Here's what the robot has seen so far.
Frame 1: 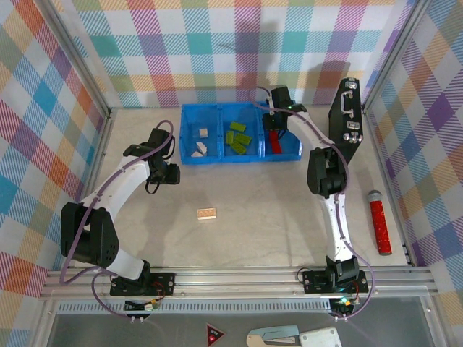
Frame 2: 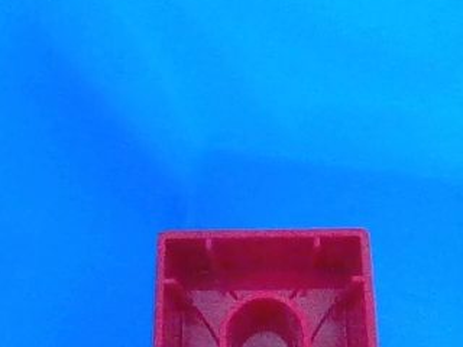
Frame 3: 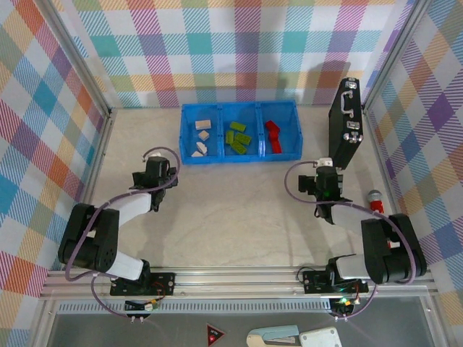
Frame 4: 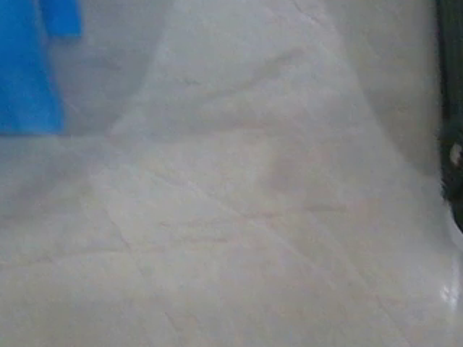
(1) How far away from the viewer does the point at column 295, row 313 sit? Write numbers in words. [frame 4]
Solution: sixteen centimetres
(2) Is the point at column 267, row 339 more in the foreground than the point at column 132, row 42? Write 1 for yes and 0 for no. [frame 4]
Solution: 1
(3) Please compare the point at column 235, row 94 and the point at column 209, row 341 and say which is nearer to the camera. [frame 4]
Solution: the point at column 209, row 341
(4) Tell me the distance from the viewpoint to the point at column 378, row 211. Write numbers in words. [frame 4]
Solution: eighteen centimetres
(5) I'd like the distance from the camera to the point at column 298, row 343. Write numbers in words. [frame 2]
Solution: eight centimetres
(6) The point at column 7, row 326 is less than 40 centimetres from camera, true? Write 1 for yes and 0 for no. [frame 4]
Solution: 1
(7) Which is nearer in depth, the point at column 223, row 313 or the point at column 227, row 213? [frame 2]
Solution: the point at column 223, row 313
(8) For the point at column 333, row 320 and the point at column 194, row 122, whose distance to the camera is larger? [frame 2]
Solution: the point at column 194, row 122
